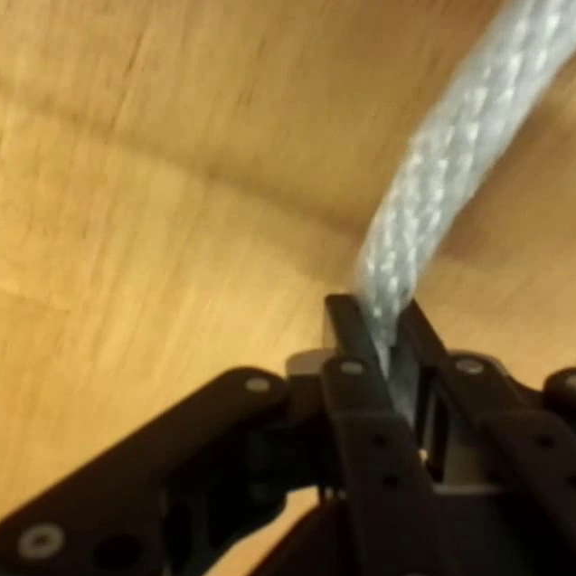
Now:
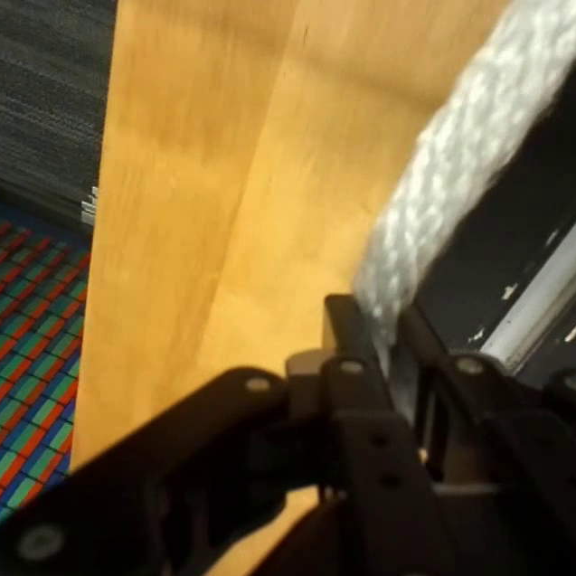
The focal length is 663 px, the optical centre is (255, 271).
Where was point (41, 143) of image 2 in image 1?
out of view
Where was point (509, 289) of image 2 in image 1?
out of view
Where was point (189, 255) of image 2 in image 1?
out of view
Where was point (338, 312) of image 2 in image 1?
on the gripper
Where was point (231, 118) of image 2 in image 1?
out of view
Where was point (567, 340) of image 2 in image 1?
out of view
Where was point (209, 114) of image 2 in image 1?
out of view
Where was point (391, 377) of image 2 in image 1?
on the gripper
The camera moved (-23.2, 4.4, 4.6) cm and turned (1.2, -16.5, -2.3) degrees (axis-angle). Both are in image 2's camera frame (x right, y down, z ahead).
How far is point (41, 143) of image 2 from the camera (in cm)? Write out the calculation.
Match in image 1: out of view, so can't triangulate
Depth ≈ 135.4 cm
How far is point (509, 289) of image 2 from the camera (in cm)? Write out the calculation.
Match in image 1: out of view, so can't triangulate
Depth ≈ 20.3 cm
